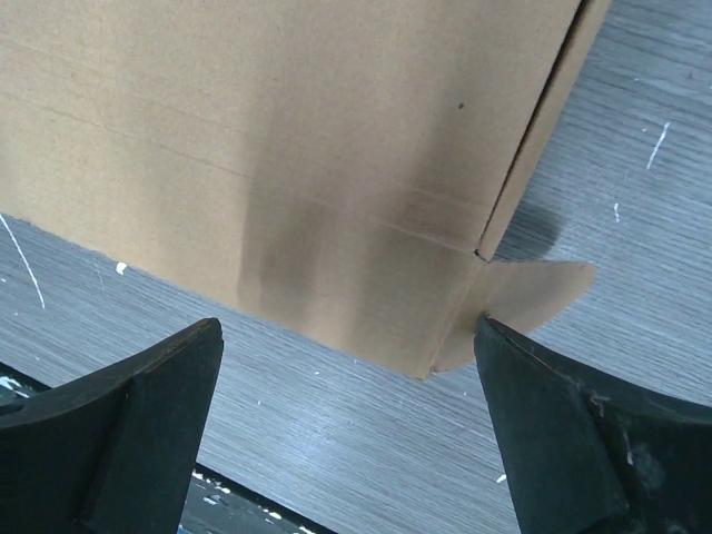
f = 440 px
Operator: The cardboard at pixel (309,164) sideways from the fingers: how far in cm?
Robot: Left by 1.0 cm
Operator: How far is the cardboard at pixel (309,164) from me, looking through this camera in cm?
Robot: 12.7 cm
